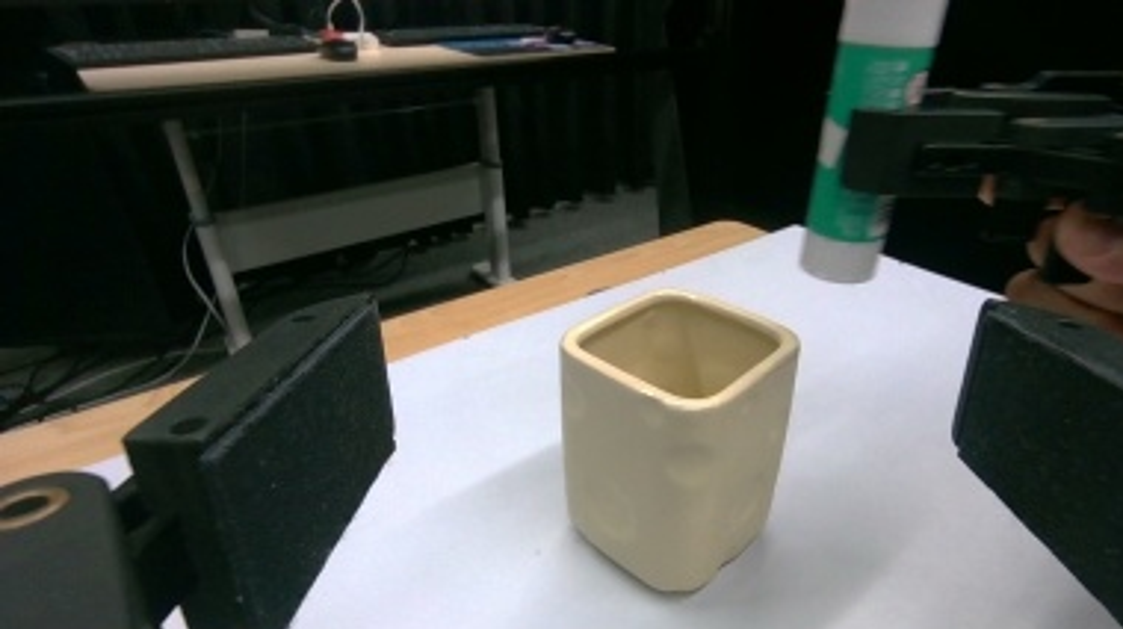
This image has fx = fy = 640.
true width of the beige cup at 675,364 = 9.5 centimeters.
line length the beige cup at 675,364 to the glue stick at 891,28 = 18.1 centimeters.
lens-to-beige cup at 675,364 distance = 32.2 centimeters.
depth of the glue stick at 891,28 = 17.6 centimeters.
